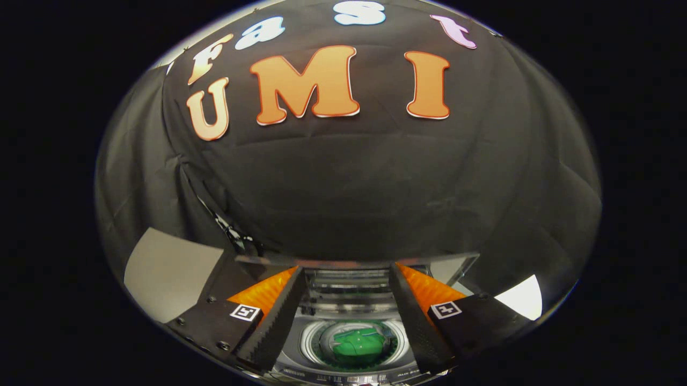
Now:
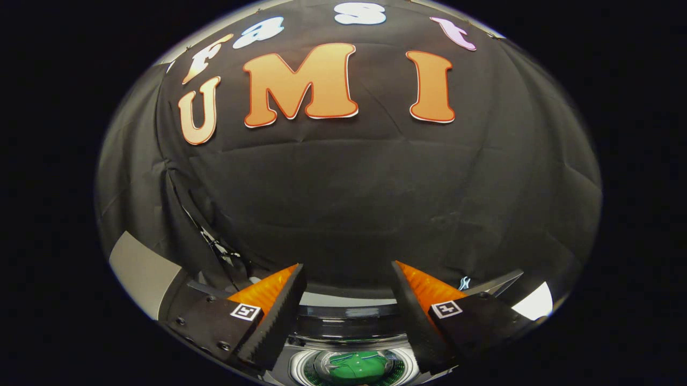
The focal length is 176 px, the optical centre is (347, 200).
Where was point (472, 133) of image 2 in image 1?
[466, 128]
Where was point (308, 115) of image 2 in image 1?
[315, 114]
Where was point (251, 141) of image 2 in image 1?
[263, 136]
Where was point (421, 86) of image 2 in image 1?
[417, 85]
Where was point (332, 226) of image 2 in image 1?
[338, 209]
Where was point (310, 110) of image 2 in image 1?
[316, 109]
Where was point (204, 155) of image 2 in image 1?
[217, 149]
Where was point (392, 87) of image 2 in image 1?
[390, 86]
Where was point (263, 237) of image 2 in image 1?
[276, 221]
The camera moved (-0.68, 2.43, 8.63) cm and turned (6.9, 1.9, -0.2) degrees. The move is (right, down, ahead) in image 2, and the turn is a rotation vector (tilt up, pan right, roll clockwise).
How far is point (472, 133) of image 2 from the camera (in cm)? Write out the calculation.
Match in image 1: (466, 128)
Lens distortion: too large to triangulate
Depth ≈ 46.5 cm
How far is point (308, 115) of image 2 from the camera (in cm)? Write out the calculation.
Match in image 1: (315, 114)
Lens distortion: too large to triangulate
Depth ≈ 47.8 cm
